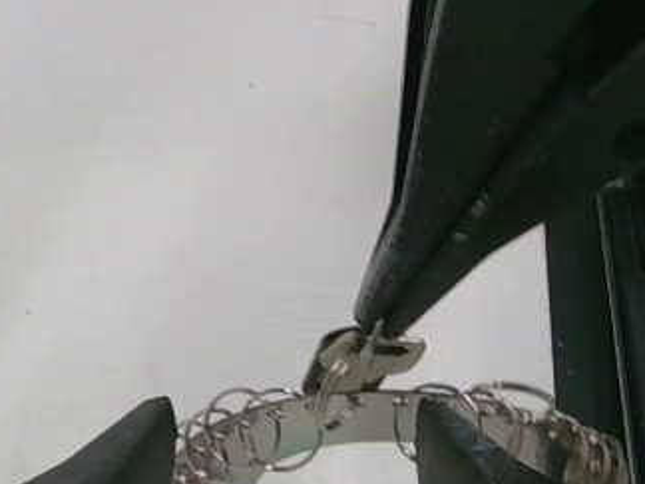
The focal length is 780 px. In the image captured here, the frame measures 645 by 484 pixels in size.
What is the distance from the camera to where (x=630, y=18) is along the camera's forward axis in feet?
0.34

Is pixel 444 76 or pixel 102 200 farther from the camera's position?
pixel 102 200

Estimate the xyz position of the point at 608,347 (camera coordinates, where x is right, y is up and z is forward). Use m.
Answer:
(0.141, -0.052, 0.385)

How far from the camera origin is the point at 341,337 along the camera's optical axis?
7.08 inches

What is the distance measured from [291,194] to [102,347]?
0.14 meters

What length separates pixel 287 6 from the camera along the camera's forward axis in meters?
0.58

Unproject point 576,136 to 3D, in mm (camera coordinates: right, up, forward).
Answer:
(38, 16, 122)

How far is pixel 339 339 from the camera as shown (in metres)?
0.18

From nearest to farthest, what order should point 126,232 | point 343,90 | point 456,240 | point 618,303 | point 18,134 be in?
point 456,240, point 618,303, point 126,232, point 18,134, point 343,90

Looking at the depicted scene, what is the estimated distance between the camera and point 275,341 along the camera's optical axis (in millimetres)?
377

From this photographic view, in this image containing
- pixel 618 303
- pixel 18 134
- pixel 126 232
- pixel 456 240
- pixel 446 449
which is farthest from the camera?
pixel 18 134

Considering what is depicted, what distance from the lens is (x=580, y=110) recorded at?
0.385ft

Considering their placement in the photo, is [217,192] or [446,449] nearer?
[446,449]

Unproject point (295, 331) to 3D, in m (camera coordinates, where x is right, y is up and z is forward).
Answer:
(-0.013, -0.044, 0.382)

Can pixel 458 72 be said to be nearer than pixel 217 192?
Yes

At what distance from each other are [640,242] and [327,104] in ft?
0.67

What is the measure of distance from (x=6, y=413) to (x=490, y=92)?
299mm

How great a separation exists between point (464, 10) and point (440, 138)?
0.03m

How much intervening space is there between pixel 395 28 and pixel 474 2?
0.47m

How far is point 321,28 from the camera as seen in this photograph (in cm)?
56.2

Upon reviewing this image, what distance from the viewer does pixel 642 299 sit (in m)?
0.40

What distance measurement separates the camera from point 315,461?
1.093 feet

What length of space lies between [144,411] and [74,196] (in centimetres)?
33.7
